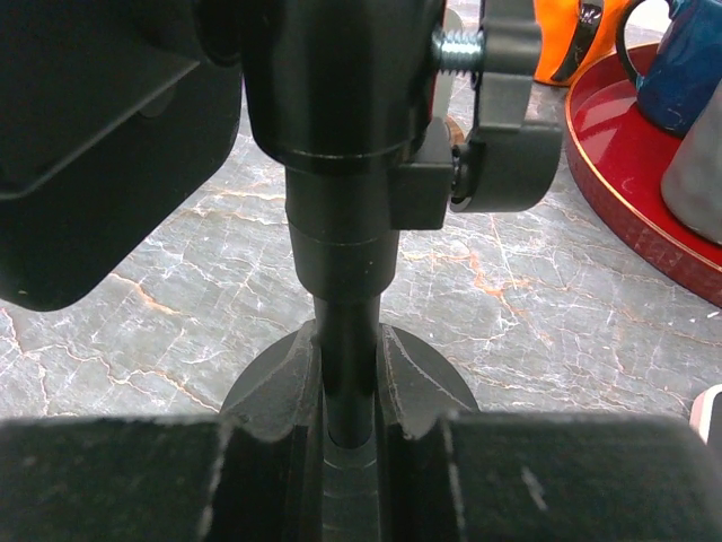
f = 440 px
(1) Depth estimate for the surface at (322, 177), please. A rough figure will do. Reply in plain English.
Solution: From the viewpoint of this photo, the surface at (322, 177) is 3 inches away.
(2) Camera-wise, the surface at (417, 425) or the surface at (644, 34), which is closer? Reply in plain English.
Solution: Between the surface at (417, 425) and the surface at (644, 34), the one that comes first in depth is the surface at (417, 425).
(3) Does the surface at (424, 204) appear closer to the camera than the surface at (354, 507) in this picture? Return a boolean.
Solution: true
